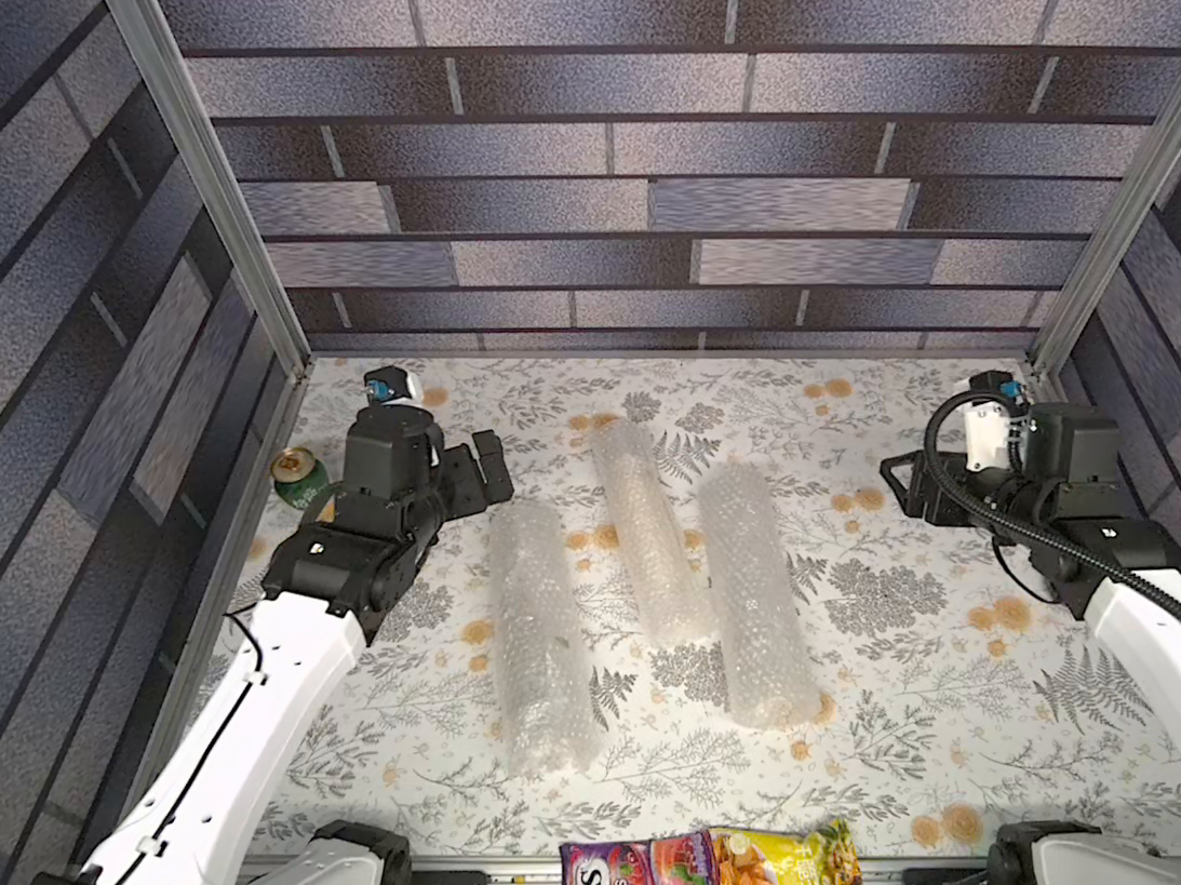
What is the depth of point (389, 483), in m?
0.57
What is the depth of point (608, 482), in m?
1.02
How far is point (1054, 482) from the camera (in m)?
0.61
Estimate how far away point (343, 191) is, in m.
1.05
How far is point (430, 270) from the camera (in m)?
1.16
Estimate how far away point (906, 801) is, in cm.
82.2
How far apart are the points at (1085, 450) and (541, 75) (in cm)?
71.6
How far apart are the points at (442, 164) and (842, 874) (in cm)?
93.5
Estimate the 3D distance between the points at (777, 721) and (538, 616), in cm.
28.7
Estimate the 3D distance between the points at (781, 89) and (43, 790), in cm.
107.7
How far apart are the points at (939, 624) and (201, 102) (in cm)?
110.0
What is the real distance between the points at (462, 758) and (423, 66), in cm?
78.9
